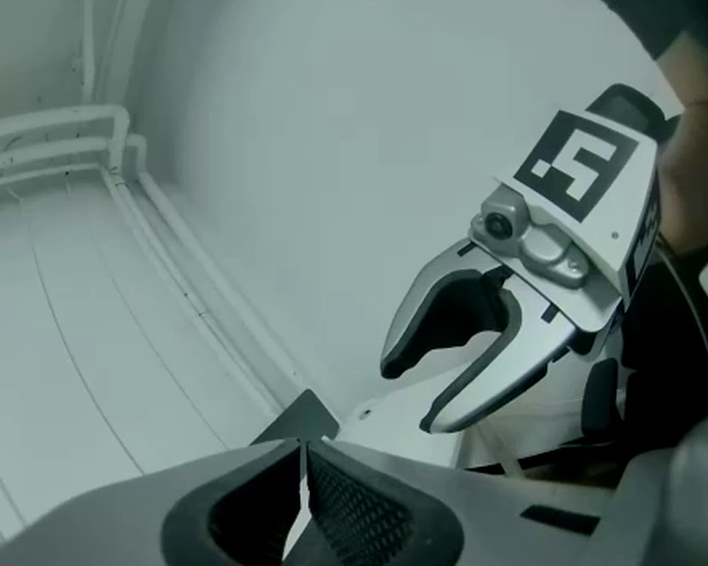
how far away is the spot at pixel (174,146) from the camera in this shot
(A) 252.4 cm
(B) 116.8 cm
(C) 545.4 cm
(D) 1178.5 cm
B
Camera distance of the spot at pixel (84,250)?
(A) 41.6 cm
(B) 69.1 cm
B
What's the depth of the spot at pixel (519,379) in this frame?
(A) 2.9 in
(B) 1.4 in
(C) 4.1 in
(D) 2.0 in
C
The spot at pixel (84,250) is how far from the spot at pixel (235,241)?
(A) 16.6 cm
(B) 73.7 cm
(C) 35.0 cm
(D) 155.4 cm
B
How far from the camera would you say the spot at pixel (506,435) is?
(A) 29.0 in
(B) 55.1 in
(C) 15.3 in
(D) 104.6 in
A
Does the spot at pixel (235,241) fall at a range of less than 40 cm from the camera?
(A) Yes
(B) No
B
